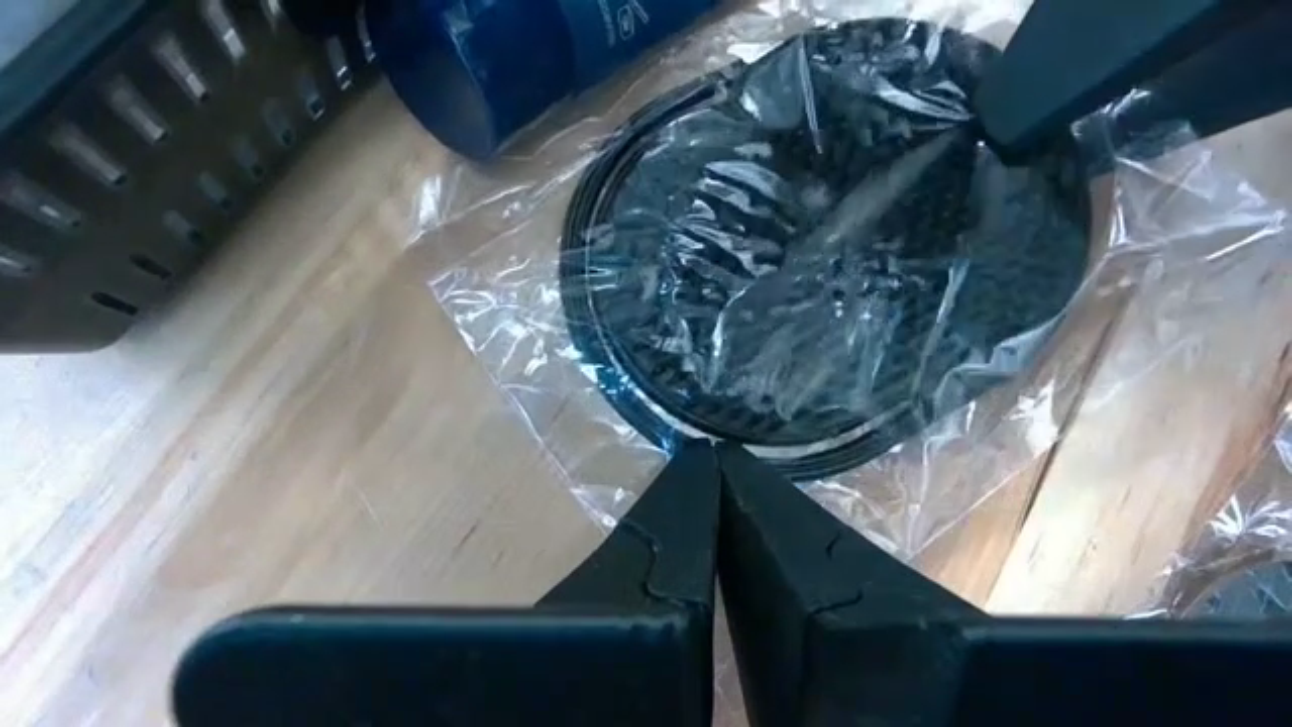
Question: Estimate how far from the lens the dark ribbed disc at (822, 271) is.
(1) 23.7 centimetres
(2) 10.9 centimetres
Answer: 2

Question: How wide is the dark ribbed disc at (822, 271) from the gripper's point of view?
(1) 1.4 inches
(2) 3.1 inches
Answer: 2

